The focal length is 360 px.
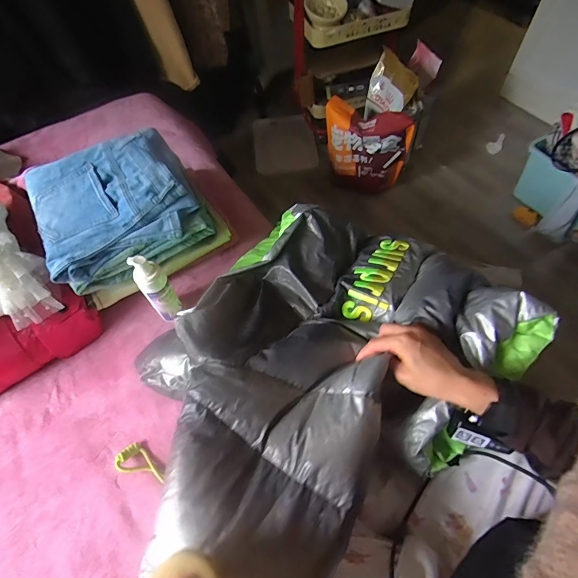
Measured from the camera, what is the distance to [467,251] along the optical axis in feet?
4.519

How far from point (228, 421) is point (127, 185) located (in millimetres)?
453

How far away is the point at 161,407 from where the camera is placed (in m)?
0.633

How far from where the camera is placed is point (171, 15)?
1.083 m

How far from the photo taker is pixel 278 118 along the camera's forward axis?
1.701 m

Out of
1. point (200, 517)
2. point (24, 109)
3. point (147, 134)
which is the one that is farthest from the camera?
point (24, 109)

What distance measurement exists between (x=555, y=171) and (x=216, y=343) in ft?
4.256

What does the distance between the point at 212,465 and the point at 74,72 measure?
47.27 inches

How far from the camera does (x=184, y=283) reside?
0.749 meters

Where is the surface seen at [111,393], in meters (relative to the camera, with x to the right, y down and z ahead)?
(-0.316, 0.187, 0.649)

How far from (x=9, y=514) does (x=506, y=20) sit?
281.3cm

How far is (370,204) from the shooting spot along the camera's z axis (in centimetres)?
138.1

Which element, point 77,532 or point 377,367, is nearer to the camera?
point 377,367

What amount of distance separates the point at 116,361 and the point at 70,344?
83mm

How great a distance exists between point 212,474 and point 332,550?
0.147 m

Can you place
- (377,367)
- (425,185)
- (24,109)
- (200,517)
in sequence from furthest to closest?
1. (425,185)
2. (24,109)
3. (377,367)
4. (200,517)

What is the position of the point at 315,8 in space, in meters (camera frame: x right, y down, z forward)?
(0.092, -0.997, 1.290)

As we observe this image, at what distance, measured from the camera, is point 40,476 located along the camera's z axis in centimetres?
58.1

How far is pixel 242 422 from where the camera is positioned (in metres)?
0.432

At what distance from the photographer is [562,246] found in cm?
127.6

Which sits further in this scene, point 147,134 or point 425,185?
point 425,185

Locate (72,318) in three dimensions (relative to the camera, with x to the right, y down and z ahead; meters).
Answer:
(-0.383, 0.052, 0.645)

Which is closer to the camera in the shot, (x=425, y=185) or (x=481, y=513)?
(x=481, y=513)
